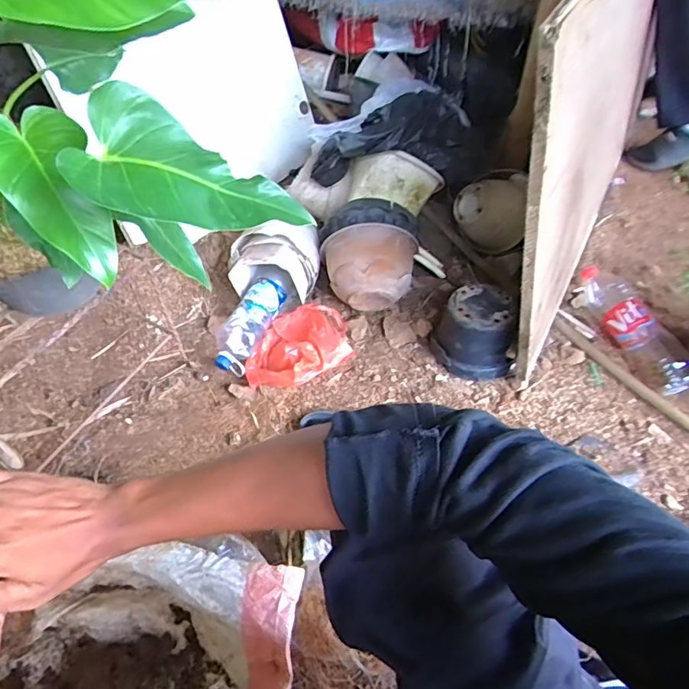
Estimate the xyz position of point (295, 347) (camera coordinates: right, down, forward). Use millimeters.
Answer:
(-102, 6, 1032)

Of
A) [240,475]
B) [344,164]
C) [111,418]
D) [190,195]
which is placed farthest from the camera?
[344,164]

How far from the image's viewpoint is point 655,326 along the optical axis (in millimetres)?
957

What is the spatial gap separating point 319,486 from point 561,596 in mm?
153

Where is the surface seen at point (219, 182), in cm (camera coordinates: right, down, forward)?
(-11.6, -15.1, 46.2)

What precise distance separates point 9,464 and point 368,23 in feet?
4.688

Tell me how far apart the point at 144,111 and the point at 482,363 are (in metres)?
0.733

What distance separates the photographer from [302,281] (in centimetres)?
111.2

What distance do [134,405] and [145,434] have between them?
7.9 cm

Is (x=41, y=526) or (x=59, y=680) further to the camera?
(x=59, y=680)

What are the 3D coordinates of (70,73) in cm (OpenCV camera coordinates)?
(-36.5, -36.1, 66.1)

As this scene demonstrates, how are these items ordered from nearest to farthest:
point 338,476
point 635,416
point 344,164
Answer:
point 338,476
point 635,416
point 344,164

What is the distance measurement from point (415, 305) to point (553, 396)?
0.369m

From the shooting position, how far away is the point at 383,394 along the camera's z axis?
1.012 metres

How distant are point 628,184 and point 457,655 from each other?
129.8 cm

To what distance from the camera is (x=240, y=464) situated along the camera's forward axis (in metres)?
0.360

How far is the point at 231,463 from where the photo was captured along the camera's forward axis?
1.189ft

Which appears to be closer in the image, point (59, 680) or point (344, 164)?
point (59, 680)

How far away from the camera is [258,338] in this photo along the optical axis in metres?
1.077

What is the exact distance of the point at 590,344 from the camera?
3.388 feet

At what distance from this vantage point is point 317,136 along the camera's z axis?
125.5 centimetres

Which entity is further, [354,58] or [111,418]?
[354,58]

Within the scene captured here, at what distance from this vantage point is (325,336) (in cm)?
106.7
